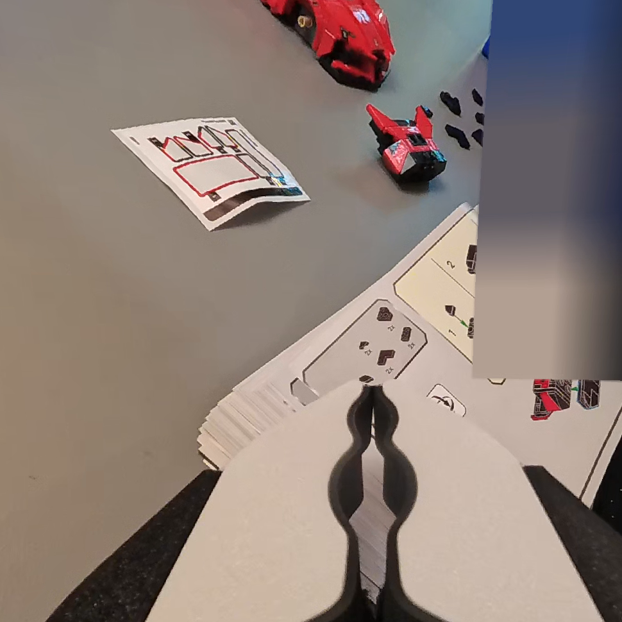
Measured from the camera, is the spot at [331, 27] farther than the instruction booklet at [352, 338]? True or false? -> true
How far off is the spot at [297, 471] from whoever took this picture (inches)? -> It's roughly 3.6 inches from the lens.
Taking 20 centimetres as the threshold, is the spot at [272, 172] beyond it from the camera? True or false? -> true
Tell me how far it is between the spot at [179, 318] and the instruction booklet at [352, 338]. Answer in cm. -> Close to 6.4 centimetres.
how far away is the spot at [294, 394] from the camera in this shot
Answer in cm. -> Looks like 17.5 centimetres.
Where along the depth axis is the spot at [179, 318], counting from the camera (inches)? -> Its depth is about 7.2 inches.
